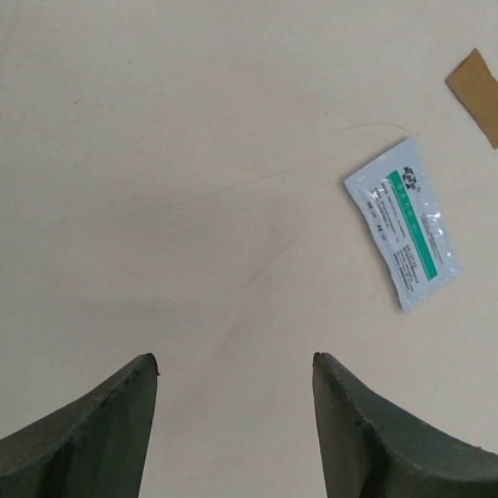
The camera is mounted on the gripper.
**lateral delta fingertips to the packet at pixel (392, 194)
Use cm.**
right 8.1 centimetres

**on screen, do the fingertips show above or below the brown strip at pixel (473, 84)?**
below

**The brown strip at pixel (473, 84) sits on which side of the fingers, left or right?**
right

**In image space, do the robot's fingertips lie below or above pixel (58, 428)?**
above

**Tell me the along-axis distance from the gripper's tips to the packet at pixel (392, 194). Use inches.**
5.1 inches

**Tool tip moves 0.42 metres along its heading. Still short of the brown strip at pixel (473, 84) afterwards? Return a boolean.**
false

